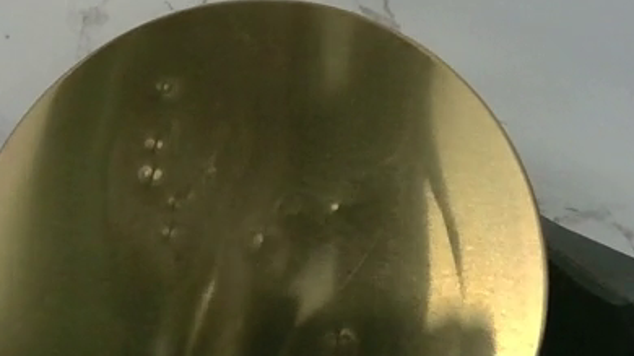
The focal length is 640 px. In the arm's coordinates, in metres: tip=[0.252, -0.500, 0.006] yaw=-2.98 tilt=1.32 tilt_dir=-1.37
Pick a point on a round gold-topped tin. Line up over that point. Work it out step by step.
Round gold-topped tin: at (251, 260)
Going straight down, the gripper lands at: (262, 196)
Offset right in the picture: about 0.008 m
Offset up in the picture: about -0.029 m
Picture right, in the arm's axes = (cos(yaw), sin(yaw)) = (cos(-2.98), sin(-2.98)) = (-0.987, -0.161)
Picture up, in the arm's axes = (-sin(yaw), cos(yaw)) = (0.161, -0.987)
Move = offset right * picture right + offset up * picture up = 0.008 * (-0.987, -0.161) + (-0.029) * (0.161, -0.987) = (-0.013, 0.027) m
Goal = tip + move = (0.252, -0.500) + (-0.013, 0.027) = (0.239, -0.473) m
Length of the move = sqrt((-0.013)^2 + 0.027^2) = 0.030 m
Lined up before moving (within 0.02 m)? 0.030 >= 0.02, so no
